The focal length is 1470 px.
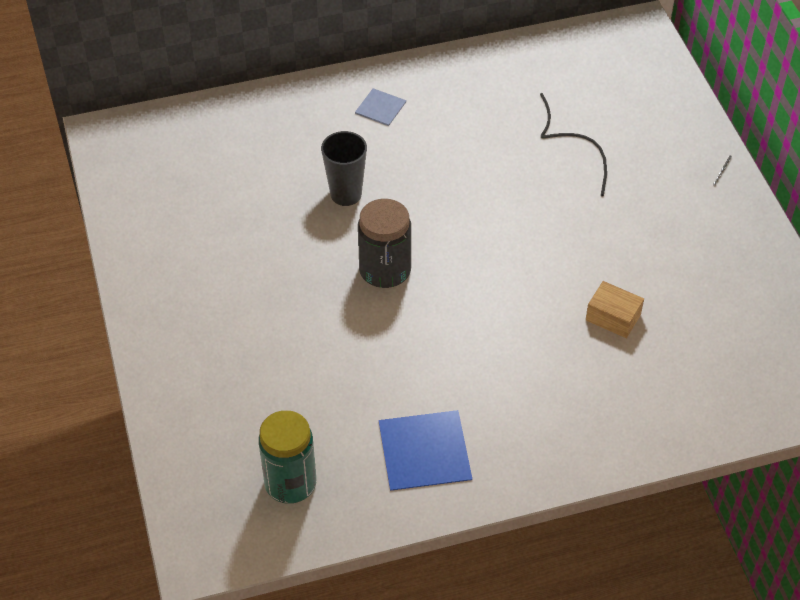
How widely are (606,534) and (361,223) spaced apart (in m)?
1.086

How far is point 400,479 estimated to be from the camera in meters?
1.910

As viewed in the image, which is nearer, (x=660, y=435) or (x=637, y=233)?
(x=660, y=435)

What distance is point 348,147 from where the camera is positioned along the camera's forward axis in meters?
2.177

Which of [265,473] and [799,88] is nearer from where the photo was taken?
[265,473]

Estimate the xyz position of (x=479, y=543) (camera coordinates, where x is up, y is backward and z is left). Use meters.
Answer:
(-0.468, -2.832, -0.153)

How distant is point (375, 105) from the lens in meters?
2.329

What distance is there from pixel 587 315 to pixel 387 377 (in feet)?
0.971

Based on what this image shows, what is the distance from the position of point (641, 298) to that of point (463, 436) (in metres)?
0.326

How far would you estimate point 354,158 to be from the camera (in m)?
2.188

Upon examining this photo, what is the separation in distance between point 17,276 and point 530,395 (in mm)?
1618

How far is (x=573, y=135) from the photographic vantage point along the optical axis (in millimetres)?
2288

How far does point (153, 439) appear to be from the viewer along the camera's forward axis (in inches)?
76.82

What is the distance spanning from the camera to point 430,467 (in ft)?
6.302

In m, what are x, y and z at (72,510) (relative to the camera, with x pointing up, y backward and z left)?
(-0.411, -2.878, 0.640)

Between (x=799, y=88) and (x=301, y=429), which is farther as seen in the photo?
(x=799, y=88)

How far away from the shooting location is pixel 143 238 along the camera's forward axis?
2166mm

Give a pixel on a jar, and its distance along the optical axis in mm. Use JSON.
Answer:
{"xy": [384, 243], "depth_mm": 2027}
